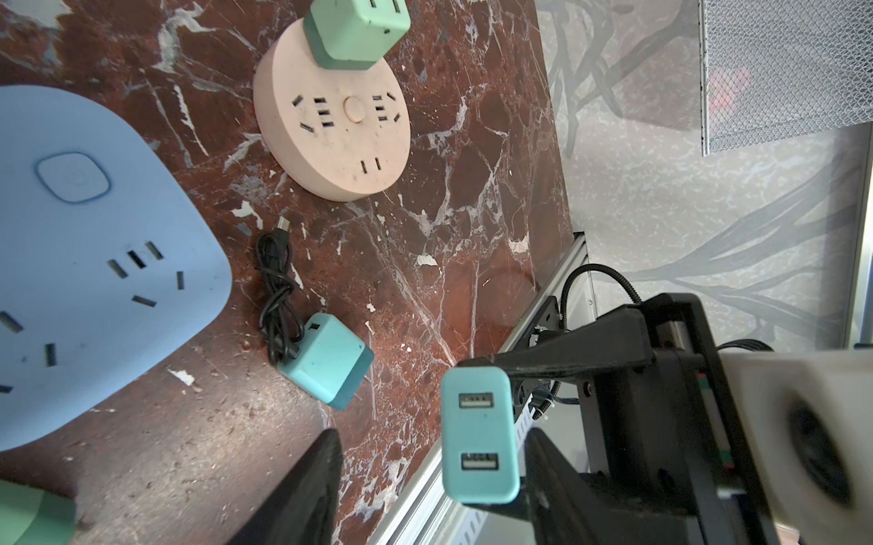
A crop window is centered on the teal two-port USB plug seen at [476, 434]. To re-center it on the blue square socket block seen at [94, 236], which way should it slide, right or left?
left
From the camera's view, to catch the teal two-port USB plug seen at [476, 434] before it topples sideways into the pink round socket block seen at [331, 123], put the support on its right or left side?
left
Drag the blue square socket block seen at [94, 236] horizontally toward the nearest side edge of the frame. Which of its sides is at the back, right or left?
right
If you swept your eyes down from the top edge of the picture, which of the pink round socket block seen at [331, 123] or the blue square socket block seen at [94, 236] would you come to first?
the pink round socket block
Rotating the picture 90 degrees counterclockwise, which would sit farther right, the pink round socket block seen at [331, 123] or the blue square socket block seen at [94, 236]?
the blue square socket block
